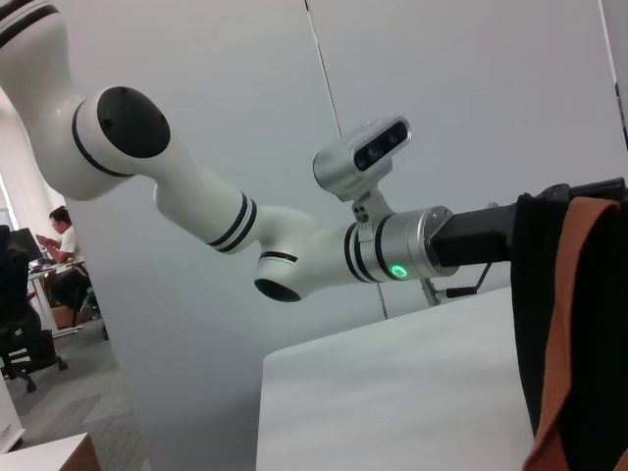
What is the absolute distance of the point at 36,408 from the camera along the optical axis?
10.412ft

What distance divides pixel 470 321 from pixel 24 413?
307.2 centimetres

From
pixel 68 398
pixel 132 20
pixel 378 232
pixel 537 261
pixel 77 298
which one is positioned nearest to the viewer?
pixel 537 261

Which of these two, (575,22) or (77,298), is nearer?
(575,22)

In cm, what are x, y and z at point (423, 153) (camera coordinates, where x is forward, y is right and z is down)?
(84.2, 14.5, -11.8)

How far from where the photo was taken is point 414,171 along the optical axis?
0.844m

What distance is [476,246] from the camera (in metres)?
0.457

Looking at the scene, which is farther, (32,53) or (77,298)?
(77,298)

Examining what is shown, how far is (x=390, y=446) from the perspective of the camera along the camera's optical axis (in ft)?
1.630

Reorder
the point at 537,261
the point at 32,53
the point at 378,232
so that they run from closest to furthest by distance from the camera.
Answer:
the point at 537,261, the point at 32,53, the point at 378,232

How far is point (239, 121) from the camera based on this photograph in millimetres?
815

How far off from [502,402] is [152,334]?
0.507 m

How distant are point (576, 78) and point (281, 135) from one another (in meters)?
0.422

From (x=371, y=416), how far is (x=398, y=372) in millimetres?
100

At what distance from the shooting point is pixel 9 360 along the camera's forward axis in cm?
361.8

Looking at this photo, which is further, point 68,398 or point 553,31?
point 68,398

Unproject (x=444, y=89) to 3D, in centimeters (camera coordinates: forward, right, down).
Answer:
(83.2, 17.3, -20.5)

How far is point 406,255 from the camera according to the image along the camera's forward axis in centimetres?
49.6

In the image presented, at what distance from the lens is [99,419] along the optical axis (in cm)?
278.5

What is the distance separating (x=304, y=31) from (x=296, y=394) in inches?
18.74

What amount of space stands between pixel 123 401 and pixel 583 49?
271.8 centimetres

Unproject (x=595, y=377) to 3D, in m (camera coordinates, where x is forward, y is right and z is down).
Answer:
(0.308, 0.141, 0.072)

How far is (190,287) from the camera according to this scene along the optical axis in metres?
0.836
